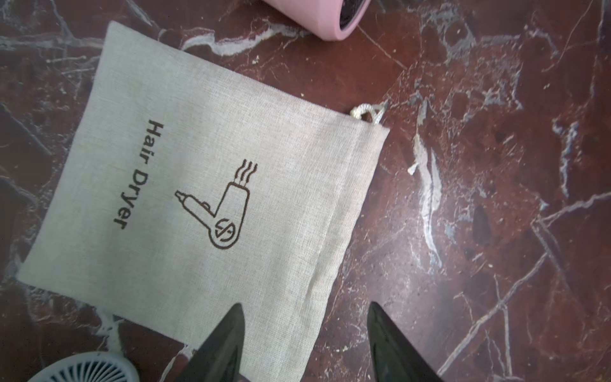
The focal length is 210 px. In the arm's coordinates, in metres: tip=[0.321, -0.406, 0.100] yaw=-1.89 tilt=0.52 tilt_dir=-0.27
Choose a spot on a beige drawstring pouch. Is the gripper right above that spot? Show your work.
Beige drawstring pouch: pixel (204, 210)
Spot straight below the gripper: (308, 261)
Offset right in the picture ~ -0.088 m
Offset up in the picture ~ 0.039 m
Picture right, in the arm's axes = (cos(yaw), sin(yaw)) = (cos(-1.89), sin(-1.89)) = (-0.314, -0.949)
Picture up, in the arm's axes = (-sin(yaw), cos(yaw)) = (0.949, -0.314)
Move = offset right * picture right + offset up * picture up = -0.088 * (-0.314, -0.949) + 0.039 * (0.949, -0.314) = (0.065, 0.071) m
Target = tip + move = (0.321, -0.406) + (0.065, 0.071) = (0.386, -0.335) m
Distance to move = sqrt(0.065**2 + 0.071**2) = 0.096 m
Lined up (within 0.02 m)? 0.096 >= 0.02, so no
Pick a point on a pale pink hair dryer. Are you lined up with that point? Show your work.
Pale pink hair dryer: pixel (332, 17)
Spot straight below the gripper: (308, 261)
Offset right in the picture ~ 0.017 m
Offset up in the picture ~ 0.151 m
Picture right, in the arm's axes = (cos(yaw), sin(yaw)) = (cos(-1.89), sin(-1.89)) = (-0.314, -0.949)
Picture up, in the arm's axes = (-sin(yaw), cos(yaw)) = (0.949, -0.314)
Move = offset right * picture right + offset up * picture up = 0.017 * (-0.314, -0.949) + 0.151 * (0.949, -0.314) = (0.138, -0.064) m
Target = tip + move = (0.321, -0.406) + (0.138, -0.064) = (0.459, -0.470) m
Distance to move = sqrt(0.138**2 + (-0.064)**2) = 0.152 m
Lined up (within 0.02 m)? 0.152 >= 0.02, so no
